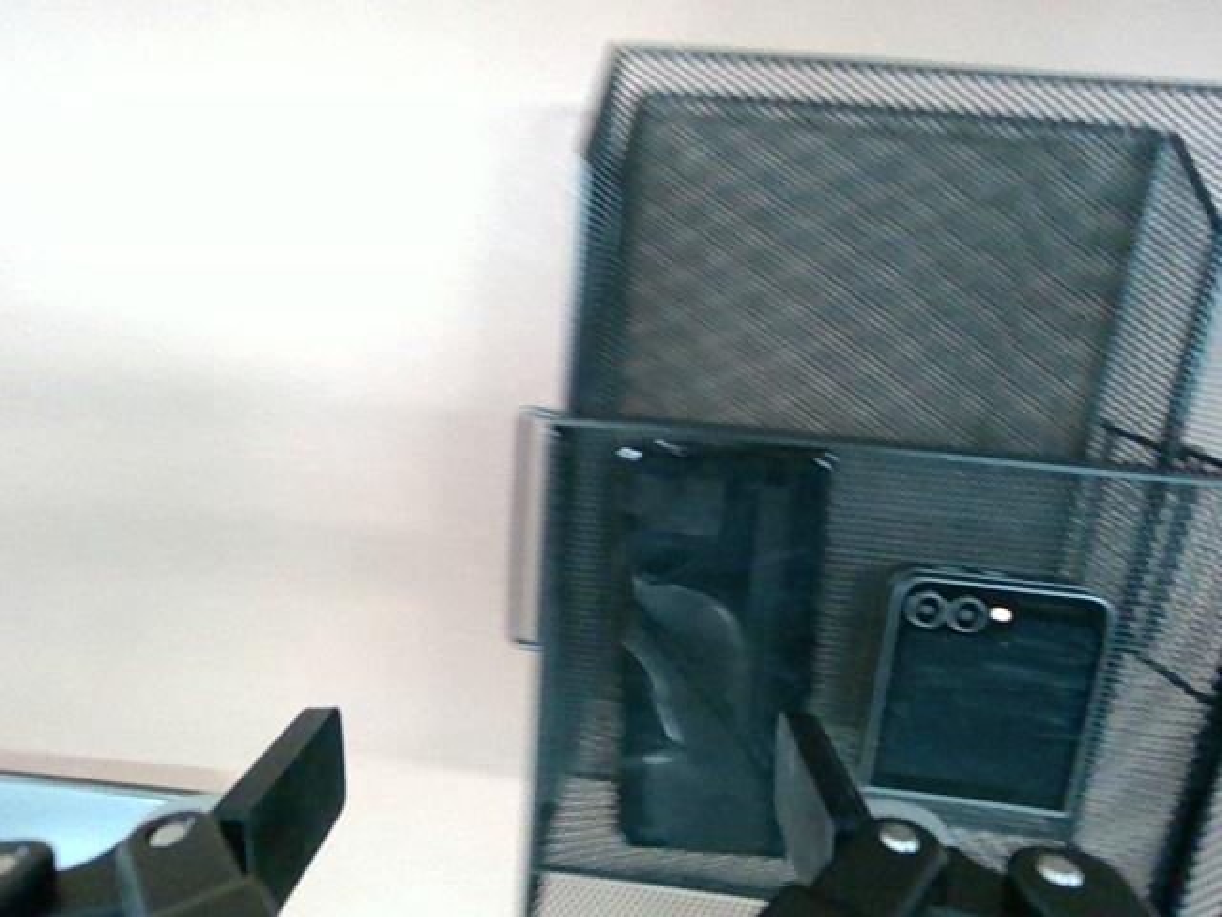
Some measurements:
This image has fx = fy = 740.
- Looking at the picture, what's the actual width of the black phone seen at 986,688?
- approximately 2.9 inches
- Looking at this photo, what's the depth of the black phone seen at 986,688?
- approximately 9.9 inches
